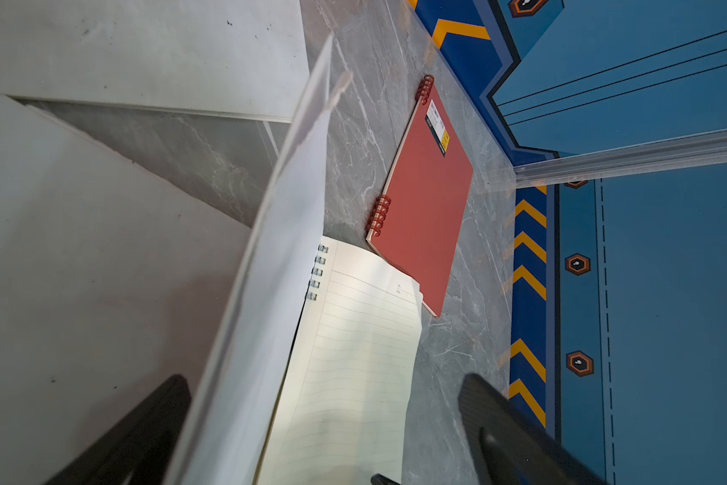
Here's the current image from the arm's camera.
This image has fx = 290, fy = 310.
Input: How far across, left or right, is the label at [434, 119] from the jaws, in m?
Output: 0.152 metres right or so.
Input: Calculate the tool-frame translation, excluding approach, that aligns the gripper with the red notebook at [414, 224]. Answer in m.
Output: It's 0.111 metres right and 0.072 metres down.
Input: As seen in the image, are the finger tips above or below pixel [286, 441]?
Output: The finger tips appear above pixel [286, 441] in the image.
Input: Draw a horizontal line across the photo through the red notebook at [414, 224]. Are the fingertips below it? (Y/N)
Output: Y.
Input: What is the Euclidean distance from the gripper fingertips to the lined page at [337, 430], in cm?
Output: Around 20.1 centimetres, I'd say.
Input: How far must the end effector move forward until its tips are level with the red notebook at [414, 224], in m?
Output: Roughly 0.264 metres.
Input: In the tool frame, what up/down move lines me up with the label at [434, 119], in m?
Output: Move 0.034 metres up.
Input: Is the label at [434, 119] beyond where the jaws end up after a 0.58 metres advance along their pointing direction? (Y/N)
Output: N.
